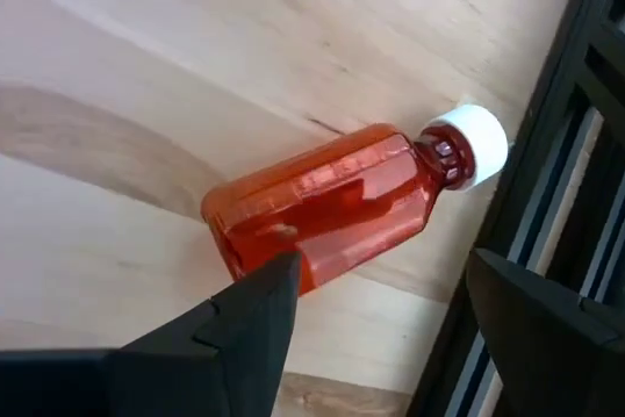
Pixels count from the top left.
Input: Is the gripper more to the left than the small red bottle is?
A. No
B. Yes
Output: A.
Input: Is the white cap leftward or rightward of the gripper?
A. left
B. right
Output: B.
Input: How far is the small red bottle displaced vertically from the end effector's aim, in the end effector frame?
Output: 0.5 inches up
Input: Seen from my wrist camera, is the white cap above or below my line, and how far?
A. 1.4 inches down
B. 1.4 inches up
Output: B.
